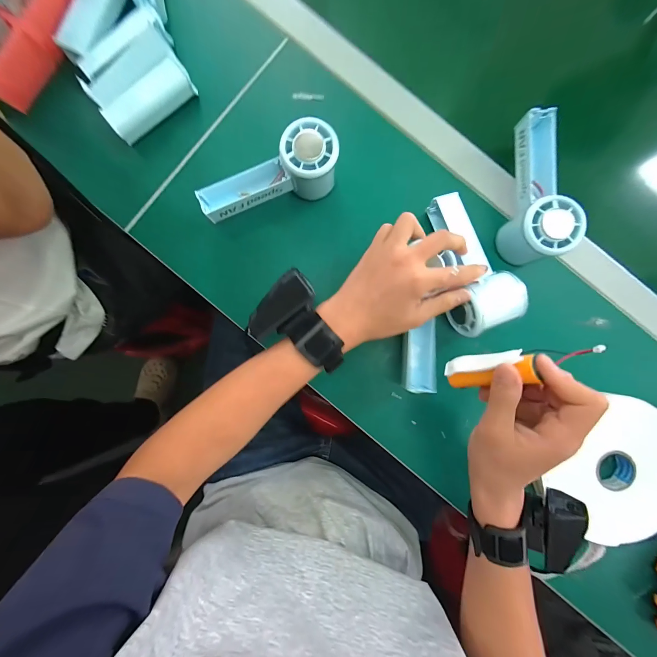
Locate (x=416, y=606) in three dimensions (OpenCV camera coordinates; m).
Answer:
(0.088, 0.278, 0.290)

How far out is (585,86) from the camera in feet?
2.646

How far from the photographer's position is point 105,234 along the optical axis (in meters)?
0.447

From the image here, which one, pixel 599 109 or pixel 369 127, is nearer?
pixel 369 127

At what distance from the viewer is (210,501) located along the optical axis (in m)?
0.392

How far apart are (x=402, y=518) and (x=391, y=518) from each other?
0.076ft

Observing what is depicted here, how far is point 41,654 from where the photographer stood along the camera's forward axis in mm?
158

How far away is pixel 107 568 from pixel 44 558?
4.2cm

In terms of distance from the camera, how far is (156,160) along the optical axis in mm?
358

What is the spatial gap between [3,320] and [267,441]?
368 mm

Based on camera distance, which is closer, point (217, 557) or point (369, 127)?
point (217, 557)

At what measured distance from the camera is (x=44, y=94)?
0.332m

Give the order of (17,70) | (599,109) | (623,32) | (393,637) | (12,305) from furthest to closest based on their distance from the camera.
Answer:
(599,109) → (623,32) → (12,305) → (17,70) → (393,637)

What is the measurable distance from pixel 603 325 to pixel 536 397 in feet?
0.583

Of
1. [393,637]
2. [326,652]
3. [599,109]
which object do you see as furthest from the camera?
[599,109]

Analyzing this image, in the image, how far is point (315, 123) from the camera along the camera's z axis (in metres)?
0.284

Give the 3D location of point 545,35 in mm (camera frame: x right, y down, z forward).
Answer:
(595, -806, 797)

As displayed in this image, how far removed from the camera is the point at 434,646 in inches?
10.12

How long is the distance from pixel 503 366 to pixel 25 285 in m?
0.566

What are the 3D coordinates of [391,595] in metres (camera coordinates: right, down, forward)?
(0.064, 0.271, 0.295)

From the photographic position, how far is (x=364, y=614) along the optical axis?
274mm

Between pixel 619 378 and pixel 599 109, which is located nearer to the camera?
pixel 619 378

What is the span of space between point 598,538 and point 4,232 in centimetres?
66.2
